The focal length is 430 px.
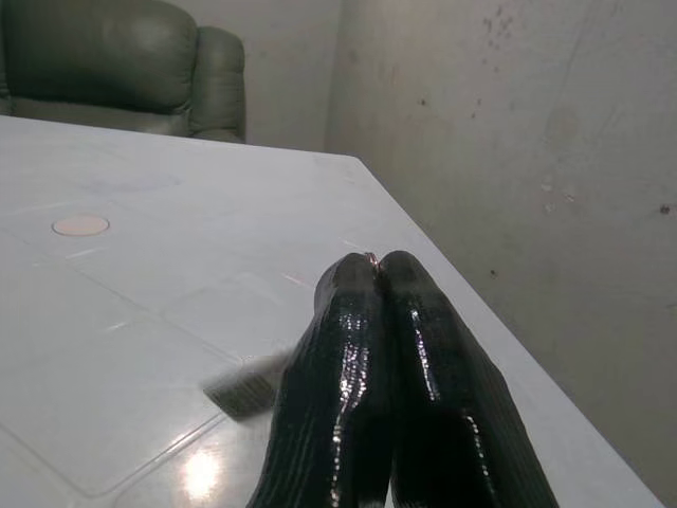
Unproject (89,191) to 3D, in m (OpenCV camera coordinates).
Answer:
(-0.291, -0.065, 0.507)

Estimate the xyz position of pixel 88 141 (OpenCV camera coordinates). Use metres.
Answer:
(-0.469, -0.198, 0.813)

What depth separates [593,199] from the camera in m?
0.475

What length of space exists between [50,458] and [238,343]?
12.3 cm

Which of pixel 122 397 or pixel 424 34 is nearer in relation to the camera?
pixel 122 397

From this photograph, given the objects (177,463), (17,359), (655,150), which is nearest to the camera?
(177,463)

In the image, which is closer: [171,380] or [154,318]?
[171,380]

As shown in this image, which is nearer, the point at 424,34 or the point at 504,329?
the point at 504,329

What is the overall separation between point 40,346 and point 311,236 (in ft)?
0.902

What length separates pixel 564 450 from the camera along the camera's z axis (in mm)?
255

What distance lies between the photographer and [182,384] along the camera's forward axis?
263 mm

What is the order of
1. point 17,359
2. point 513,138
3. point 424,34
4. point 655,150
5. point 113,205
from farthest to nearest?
point 424,34 > point 513,138 > point 113,205 > point 655,150 > point 17,359

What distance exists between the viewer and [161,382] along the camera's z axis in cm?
26.3

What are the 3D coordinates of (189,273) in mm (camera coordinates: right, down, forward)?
(-130, 24, 380)

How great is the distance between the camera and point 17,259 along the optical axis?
0.360 m

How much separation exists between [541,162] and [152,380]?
1.708 ft

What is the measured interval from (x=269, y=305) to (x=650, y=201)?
369mm

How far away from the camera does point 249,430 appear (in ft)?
0.785

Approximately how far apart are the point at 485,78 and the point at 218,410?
2.189 feet

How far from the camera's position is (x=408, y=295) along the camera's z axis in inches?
2.98

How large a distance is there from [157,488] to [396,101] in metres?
0.934

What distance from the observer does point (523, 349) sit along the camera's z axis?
0.347 m

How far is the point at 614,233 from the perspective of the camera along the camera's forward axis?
447mm
